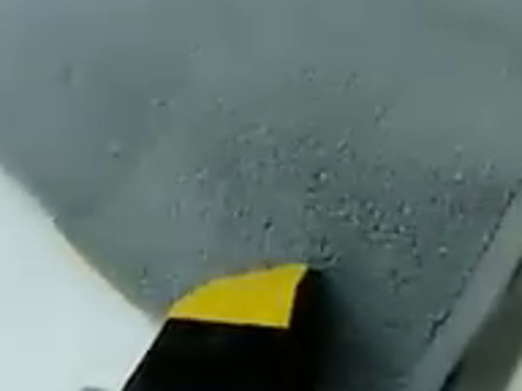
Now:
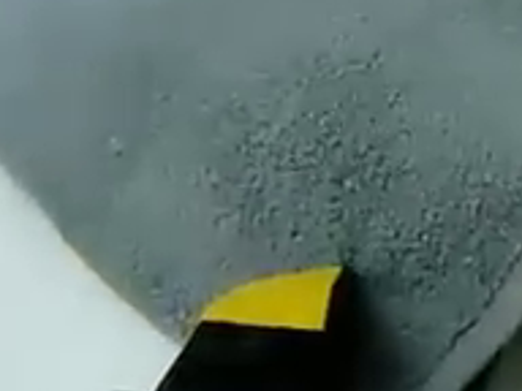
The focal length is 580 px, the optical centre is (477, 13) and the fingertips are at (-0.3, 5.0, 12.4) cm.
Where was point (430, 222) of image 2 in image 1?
[406, 214]
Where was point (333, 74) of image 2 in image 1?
[313, 83]
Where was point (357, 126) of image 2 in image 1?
[334, 126]
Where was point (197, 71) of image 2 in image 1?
[187, 81]
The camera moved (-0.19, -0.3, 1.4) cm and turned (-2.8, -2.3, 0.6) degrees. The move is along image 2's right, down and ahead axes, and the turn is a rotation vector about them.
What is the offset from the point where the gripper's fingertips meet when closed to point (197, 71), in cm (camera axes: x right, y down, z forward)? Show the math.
Match in image 1: (187, 81)
Lens distortion: too large to triangulate
Depth ≈ 14.9 cm
Right of the camera ≈ -7.9 cm
Down from the camera ≈ 1.7 cm
From the fingertips = (right, down, depth) - fingertips = (-7.9, 1.7, 14.9) - (-0.3, 5.0, 12.4) = (-7.6, -3.3, 2.5) cm
Between the fingers? no
